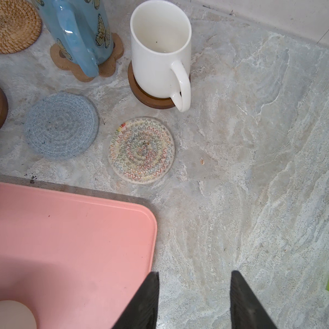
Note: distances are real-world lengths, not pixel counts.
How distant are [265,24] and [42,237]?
580 mm

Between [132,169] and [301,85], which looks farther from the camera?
[301,85]

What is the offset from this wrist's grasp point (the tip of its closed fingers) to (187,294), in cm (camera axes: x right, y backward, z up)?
(2.3, -17.7, -12.8)

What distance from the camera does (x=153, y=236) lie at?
0.28 metres

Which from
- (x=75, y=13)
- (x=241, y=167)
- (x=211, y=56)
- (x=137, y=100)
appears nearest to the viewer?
(x=75, y=13)

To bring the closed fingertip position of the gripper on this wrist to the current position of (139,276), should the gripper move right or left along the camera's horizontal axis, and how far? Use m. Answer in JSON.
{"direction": "left", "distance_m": 0.048}

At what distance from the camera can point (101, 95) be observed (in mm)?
343

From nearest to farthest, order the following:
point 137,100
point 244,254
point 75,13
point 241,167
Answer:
point 75,13, point 244,254, point 241,167, point 137,100

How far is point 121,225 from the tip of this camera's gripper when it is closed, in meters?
0.21

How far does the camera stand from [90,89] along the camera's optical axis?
0.34 m

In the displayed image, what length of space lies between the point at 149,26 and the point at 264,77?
0.771ft

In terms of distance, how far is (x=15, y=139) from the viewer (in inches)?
12.69

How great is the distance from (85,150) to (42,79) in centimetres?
13.7

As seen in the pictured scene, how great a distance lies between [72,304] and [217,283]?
8.18 inches

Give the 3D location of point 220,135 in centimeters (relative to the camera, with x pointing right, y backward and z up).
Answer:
(10.2, -33.0, 4.7)

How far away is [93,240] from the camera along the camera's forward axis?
284 mm

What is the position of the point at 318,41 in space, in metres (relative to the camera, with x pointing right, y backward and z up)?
(0.364, -0.409, 0.271)

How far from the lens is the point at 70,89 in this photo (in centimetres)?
34.5

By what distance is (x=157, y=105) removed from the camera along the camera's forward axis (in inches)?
12.96

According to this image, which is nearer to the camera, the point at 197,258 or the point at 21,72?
the point at 197,258

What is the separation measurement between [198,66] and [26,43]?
11.41 inches

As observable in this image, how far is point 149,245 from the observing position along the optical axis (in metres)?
0.28

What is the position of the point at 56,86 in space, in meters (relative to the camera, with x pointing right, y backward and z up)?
(-0.176, -0.346, 0.120)

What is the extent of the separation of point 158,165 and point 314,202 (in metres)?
0.29

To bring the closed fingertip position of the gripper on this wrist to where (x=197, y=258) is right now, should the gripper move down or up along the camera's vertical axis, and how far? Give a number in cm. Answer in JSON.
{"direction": "down", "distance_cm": 8.3}

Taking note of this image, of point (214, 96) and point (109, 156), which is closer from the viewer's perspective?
point (109, 156)

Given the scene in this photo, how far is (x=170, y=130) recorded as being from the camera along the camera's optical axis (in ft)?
1.08
